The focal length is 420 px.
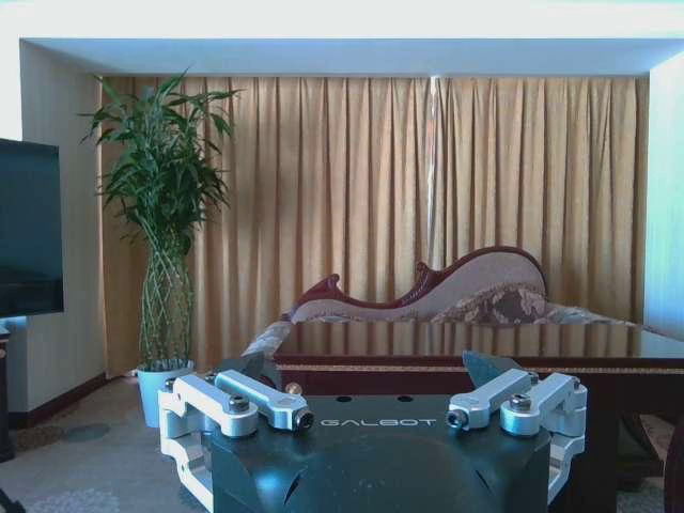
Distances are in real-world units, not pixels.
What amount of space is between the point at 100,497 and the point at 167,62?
8.286 feet

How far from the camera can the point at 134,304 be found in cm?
328.7

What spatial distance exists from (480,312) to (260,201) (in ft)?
5.943

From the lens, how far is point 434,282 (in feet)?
8.976

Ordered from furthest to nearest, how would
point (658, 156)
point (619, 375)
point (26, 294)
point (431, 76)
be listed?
point (431, 76), point (658, 156), point (26, 294), point (619, 375)

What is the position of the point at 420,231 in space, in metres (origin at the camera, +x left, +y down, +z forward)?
(-0.594, -0.235, 3.248)

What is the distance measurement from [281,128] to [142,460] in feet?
7.767

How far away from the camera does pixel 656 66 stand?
2.743m

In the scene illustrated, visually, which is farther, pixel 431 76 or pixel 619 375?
pixel 431 76

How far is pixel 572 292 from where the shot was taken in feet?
10.664

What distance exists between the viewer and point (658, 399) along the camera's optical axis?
1.091m

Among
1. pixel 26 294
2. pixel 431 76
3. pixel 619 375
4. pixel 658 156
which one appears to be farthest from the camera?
pixel 431 76

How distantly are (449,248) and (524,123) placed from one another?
1.124 m

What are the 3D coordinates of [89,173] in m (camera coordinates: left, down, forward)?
(1.860, -0.646, 3.064)

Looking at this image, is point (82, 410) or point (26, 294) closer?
point (26, 294)

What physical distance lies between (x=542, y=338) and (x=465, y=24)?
6.287 feet

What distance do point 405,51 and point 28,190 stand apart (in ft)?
7.523

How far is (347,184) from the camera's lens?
3236 millimetres

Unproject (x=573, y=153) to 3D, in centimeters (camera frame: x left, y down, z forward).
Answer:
(-177.7, -83.8, 323.1)

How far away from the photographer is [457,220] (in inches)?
128.51

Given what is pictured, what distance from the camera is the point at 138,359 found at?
10.935 ft

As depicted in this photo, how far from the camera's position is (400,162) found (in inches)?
126.49

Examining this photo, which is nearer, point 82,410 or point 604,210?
point 82,410
